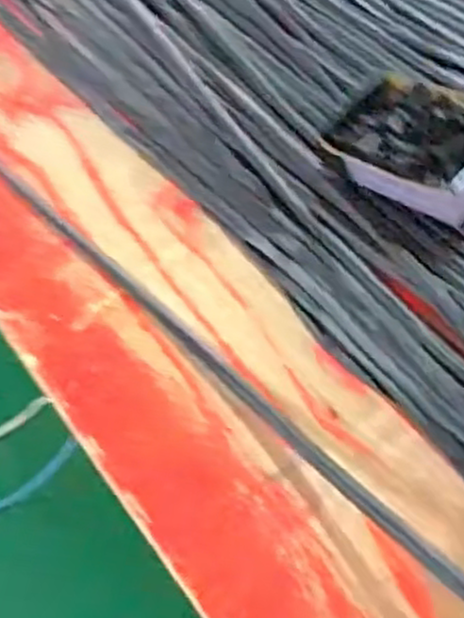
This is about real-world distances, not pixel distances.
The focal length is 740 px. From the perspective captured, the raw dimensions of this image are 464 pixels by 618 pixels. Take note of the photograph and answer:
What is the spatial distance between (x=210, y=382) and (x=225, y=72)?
661 mm

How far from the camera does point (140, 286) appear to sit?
3.677ft

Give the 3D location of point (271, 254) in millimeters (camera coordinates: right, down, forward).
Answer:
(62, -83, 1114)

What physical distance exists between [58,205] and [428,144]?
2.014ft

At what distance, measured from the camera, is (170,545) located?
2.940ft

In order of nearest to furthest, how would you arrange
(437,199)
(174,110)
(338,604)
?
(338,604), (437,199), (174,110)

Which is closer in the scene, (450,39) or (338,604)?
(338,604)

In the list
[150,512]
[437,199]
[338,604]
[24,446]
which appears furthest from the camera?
[24,446]

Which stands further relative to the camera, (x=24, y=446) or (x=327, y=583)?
(x=24, y=446)

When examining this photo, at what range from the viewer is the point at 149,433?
97.1 centimetres

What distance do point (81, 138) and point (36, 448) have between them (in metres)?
0.897

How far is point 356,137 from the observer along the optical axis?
1.075 m

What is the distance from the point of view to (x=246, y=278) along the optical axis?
109.6 centimetres

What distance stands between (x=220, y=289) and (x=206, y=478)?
291 millimetres

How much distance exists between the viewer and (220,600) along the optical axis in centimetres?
84.7

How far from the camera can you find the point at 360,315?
1014mm

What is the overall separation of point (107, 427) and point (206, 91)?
664mm

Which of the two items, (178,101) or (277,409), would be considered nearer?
(277,409)

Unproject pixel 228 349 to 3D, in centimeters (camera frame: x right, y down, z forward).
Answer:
(-0.1, 5.4, 101.6)

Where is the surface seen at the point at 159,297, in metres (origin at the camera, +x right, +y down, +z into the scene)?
(-0.101, -0.019, 1.104)

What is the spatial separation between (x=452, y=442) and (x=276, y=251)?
40.5 centimetres

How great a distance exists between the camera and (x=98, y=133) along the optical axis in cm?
133.0

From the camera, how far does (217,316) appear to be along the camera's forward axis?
3.496 ft
